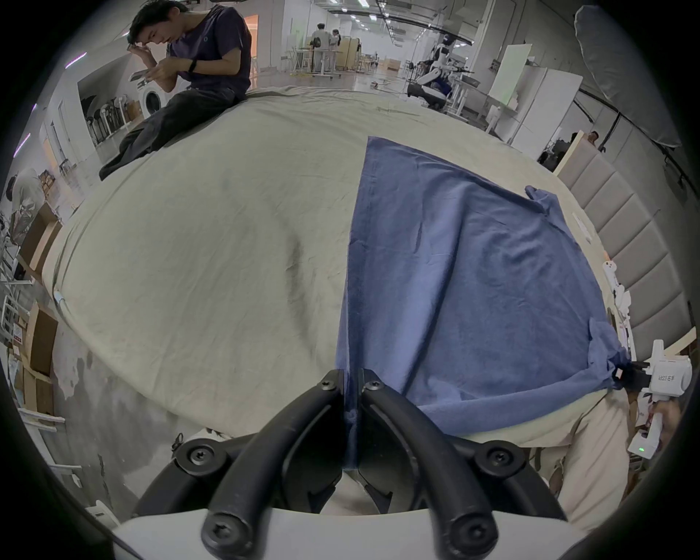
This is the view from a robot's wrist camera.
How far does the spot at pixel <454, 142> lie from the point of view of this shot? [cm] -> 47.4
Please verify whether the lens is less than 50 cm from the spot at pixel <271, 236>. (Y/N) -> Y.
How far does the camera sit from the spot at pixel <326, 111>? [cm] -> 45.5
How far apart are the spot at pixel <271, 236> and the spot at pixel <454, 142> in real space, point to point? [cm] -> 59.5
